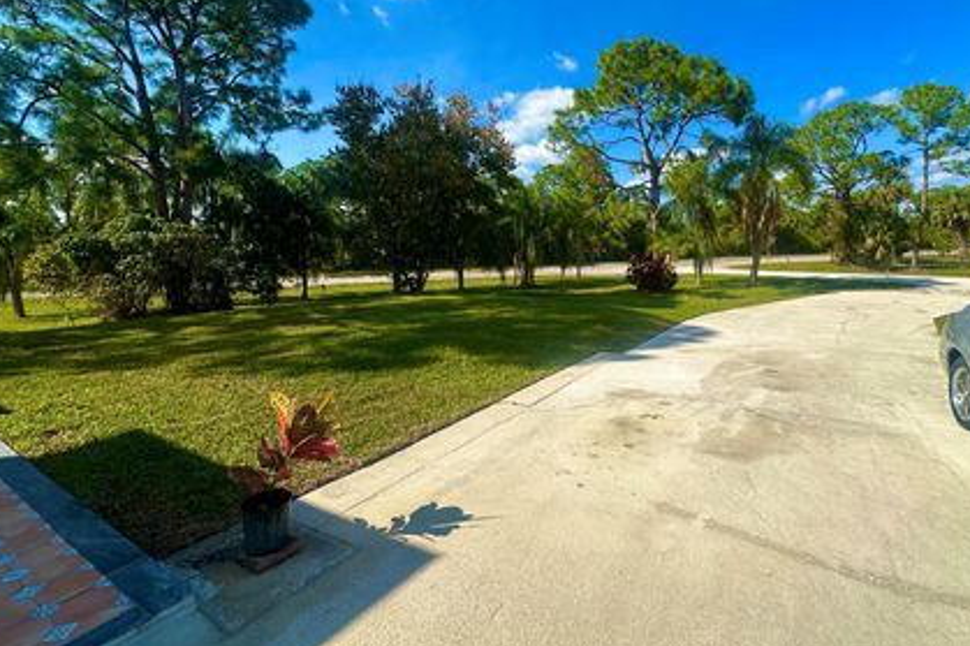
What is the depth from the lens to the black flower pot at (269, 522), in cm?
252.7
